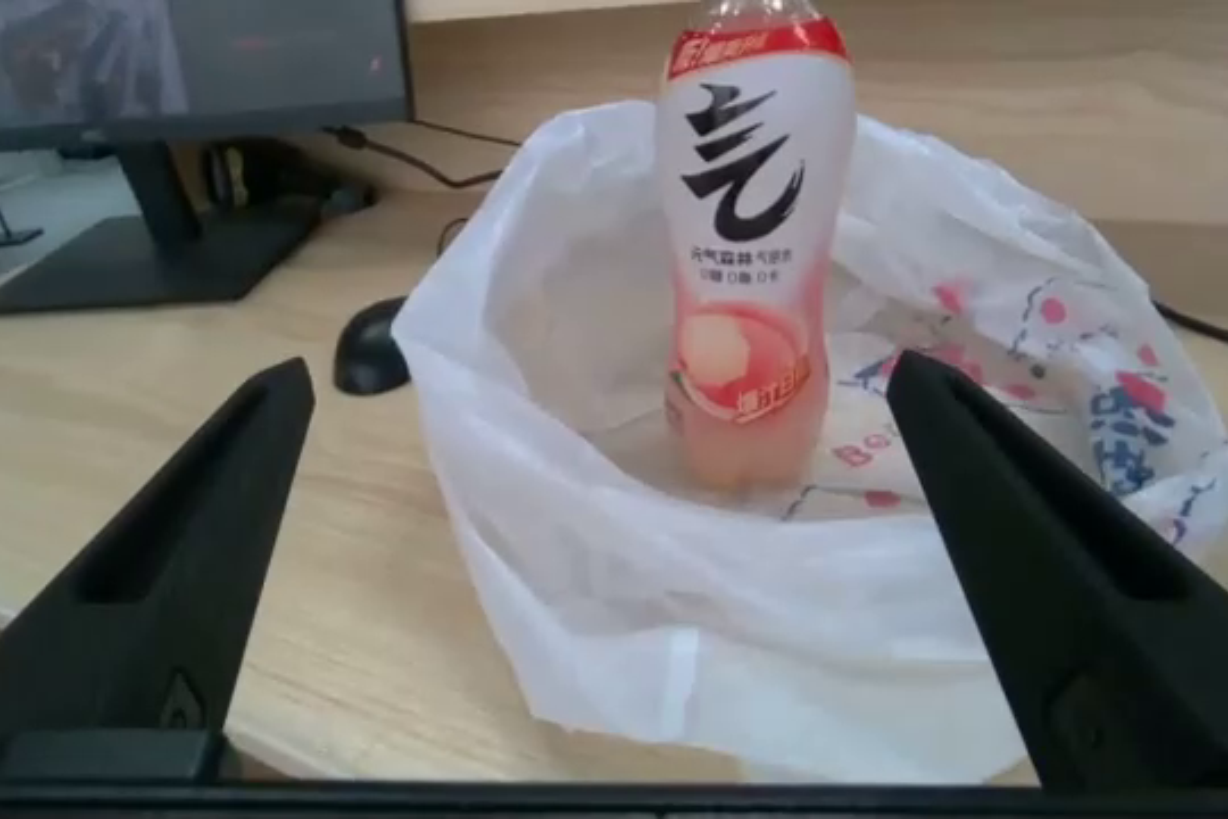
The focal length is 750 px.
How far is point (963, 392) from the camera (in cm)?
10.9
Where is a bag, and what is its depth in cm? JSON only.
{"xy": [749, 626], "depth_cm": 22.0}
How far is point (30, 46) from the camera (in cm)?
54.9
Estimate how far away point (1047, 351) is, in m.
0.326
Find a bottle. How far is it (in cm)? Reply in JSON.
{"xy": [753, 112], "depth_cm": 22.6}
